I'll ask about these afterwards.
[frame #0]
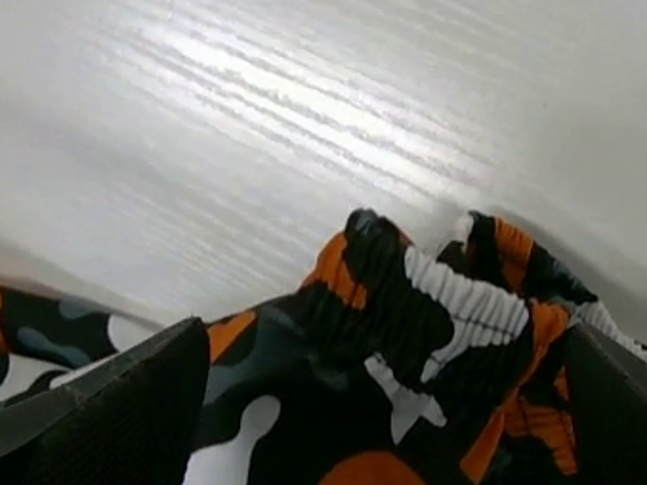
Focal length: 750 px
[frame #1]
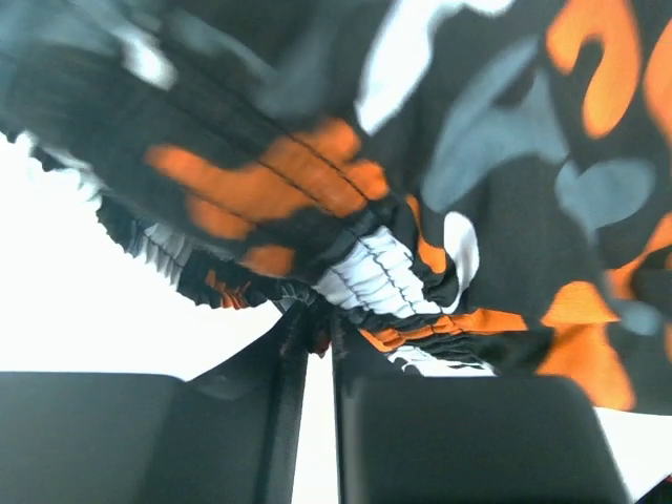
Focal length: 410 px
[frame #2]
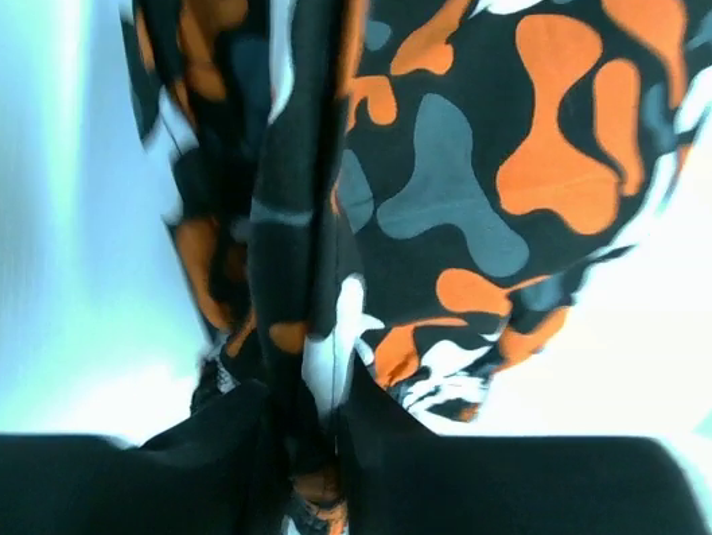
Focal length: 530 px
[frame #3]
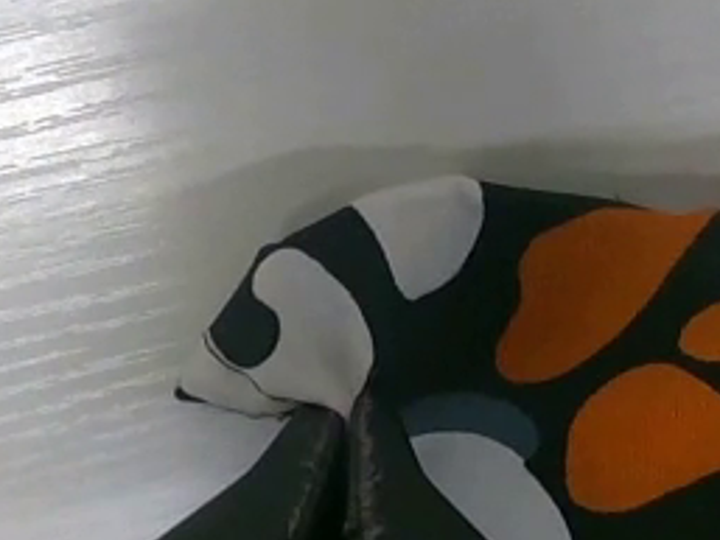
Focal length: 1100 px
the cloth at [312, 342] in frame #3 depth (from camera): 14cm
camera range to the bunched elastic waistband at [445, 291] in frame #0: 16cm
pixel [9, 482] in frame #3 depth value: 15cm
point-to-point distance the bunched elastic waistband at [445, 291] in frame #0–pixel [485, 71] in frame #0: 8cm
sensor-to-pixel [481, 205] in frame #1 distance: 9cm
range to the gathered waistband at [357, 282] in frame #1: 10cm
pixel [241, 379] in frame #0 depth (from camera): 17cm
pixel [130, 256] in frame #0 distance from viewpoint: 25cm
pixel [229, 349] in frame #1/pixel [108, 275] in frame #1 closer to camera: pixel [108, 275] in frame #1
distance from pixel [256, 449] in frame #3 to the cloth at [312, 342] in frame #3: 2cm
